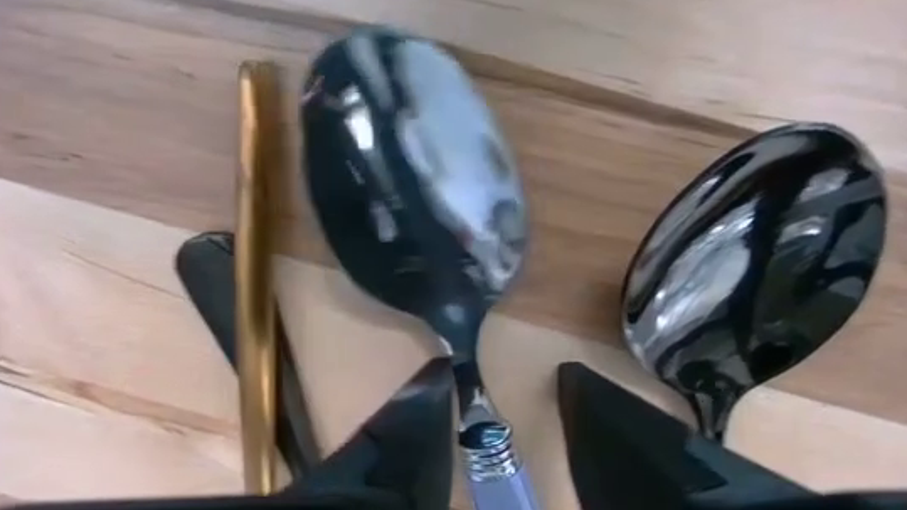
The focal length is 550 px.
Q1. Compared with the glossy black metal spoon at (x=759, y=251), which side edge of the frame is the silver spoon at (x=413, y=177) farther from, left or right?
A1. Right

Q2. Does nudging the silver spoon at (x=413, y=177) on its right side, as the camera sees it, move it closer or farther, relative to the glossy black metal spoon at (x=759, y=251)?
A2. Farther

